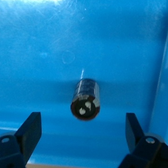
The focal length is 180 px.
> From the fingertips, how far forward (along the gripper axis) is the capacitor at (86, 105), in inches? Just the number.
0.8
